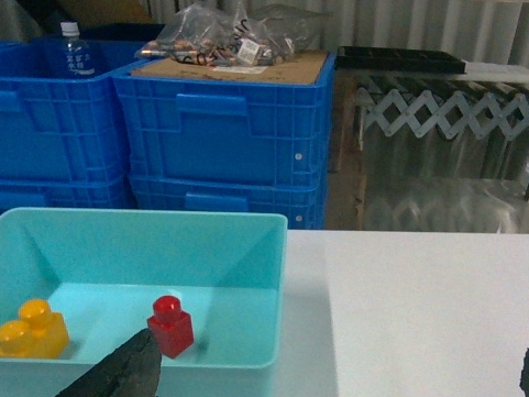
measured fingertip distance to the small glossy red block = 13.3 inches.
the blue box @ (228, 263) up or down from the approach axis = Down.
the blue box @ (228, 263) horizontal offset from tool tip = Left 3.8 inches.
